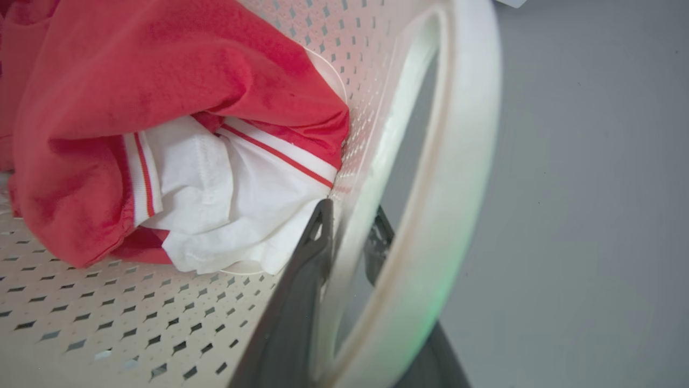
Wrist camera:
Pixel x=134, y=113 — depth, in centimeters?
14.6cm
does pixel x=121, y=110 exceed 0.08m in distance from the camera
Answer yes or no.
yes
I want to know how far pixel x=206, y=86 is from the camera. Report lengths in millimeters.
166mm
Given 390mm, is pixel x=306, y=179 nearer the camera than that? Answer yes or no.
yes
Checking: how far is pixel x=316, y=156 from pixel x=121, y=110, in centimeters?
12.8cm
